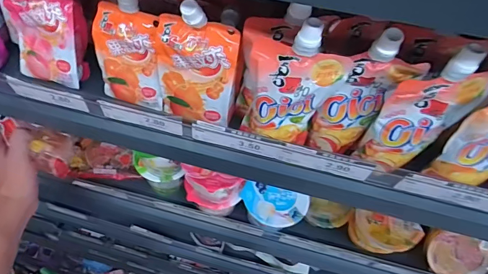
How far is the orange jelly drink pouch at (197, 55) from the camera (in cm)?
37.8
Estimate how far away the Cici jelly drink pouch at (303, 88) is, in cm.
35.1
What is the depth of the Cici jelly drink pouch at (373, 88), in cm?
35.3
